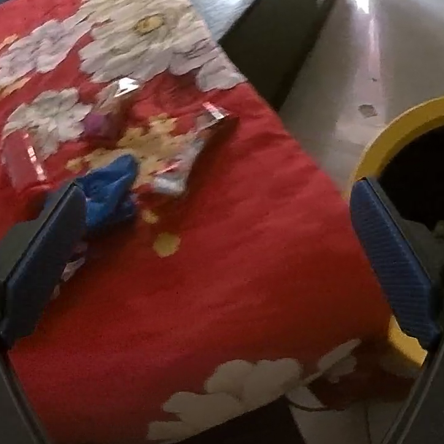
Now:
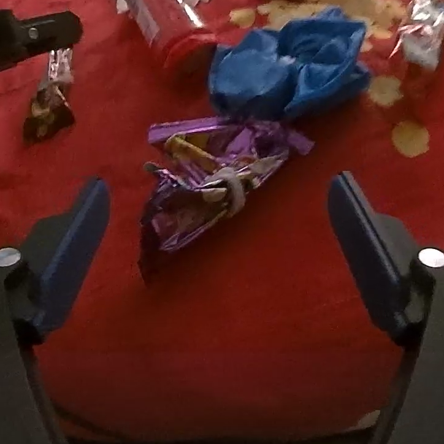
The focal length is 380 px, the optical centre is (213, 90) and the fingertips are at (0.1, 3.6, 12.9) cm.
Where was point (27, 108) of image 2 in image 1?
out of view
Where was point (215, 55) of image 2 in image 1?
[46, 199]
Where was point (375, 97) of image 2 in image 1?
[147, 216]
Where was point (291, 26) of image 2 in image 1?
[90, 175]
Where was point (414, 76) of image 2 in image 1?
[168, 201]
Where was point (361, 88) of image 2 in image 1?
[135, 211]
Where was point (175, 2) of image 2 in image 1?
[29, 160]
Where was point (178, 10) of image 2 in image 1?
[30, 166]
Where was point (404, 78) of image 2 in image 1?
[164, 202]
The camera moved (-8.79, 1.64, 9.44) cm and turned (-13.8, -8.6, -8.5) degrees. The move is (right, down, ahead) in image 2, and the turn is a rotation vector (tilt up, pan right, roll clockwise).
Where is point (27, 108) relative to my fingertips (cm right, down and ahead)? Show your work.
Same point in image 1: out of view, so can't triangulate
Estimated depth ≈ 21.4 cm
Right of the camera ≈ -11.5 cm
Down from the camera ≈ 1.1 cm
From the fingertips = (right, down, depth) − fingertips = (-11.5, 1.1, 21.4) − (0.1, 3.6, 12.9) = (-11.6, -2.5, 8.5) cm
Between the fingers? no
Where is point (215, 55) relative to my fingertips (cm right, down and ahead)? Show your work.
Same point in image 1: (46, 199)
Lens distortion: too large to triangulate
Estimated depth ≈ 18.1 cm
Right of the camera = (x − centre x) × depth ÷ focal length = (215 − 213) × 18.1 ÷ 380 = 0.1 cm
Down from the camera = (y − centre y) × depth ÷ focal length = (55 − 90) × 18.1 ÷ 380 = -1.7 cm
From the fingertips = (right, down, depth) − fingertips = (0.1, -1.7, 18.1) − (0.1, 3.6, 12.9) = (0.0, -5.3, 5.2) cm
Between the fingers? no
